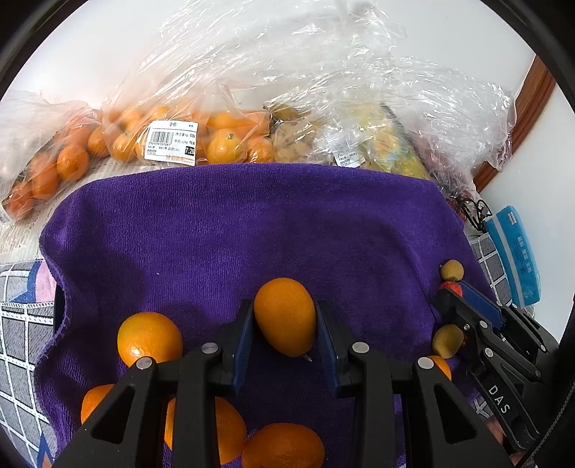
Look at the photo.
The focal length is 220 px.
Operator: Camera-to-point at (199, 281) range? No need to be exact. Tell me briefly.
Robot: Close to 5 inches.
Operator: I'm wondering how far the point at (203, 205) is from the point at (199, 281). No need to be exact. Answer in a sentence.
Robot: It's about 2 inches.
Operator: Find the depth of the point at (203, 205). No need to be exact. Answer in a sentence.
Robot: It's about 5 inches away.
